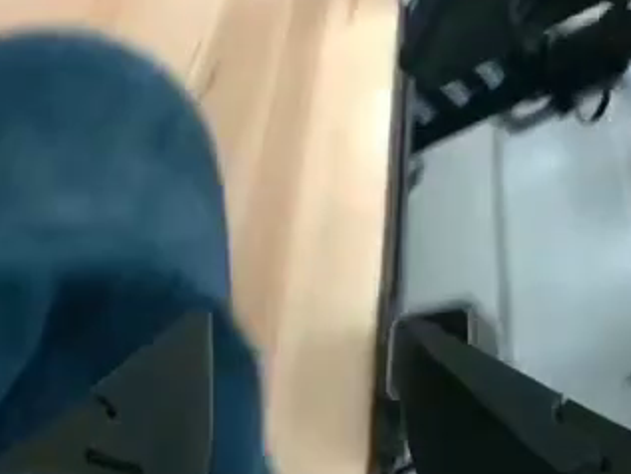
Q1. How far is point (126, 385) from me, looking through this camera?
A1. Depth: 2.9 inches.

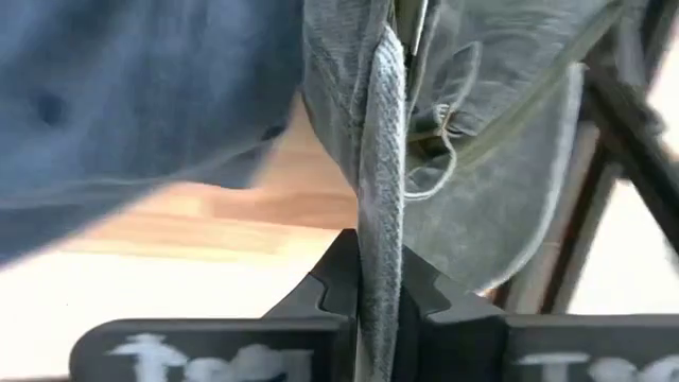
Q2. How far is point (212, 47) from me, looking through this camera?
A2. Depth: 6.4 inches.

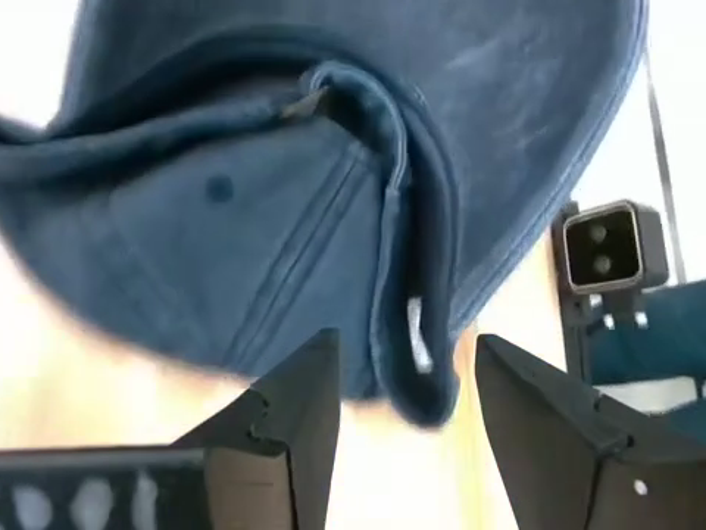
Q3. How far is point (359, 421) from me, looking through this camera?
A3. Depth: 8.9 inches.

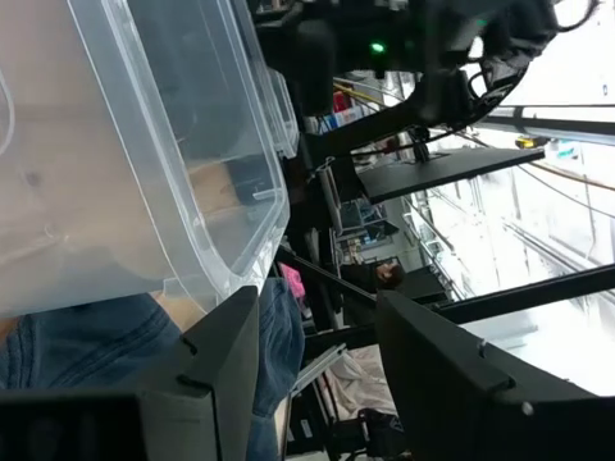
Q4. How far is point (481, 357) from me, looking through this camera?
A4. Depth: 2.8 inches.

